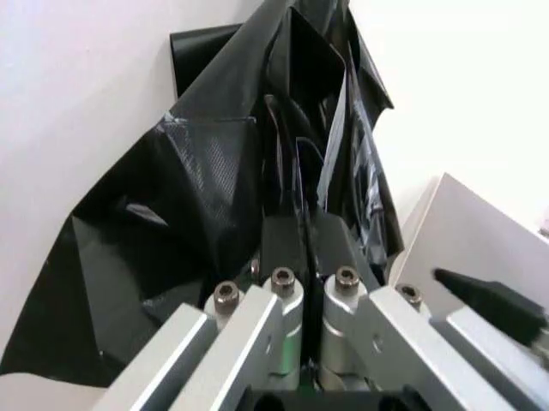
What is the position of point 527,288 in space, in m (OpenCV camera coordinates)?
(0.386, 0.093, 0.419)

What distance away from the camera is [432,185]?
1.786 feet

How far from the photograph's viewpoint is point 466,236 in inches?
19.37

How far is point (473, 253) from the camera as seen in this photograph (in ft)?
1.57

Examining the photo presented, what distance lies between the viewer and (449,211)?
0.52m

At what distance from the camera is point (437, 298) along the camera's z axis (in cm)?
54.9

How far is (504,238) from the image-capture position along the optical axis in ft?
1.45

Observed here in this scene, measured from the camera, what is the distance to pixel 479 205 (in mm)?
476

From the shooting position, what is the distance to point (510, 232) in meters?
0.43

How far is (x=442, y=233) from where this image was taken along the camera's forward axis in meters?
0.53
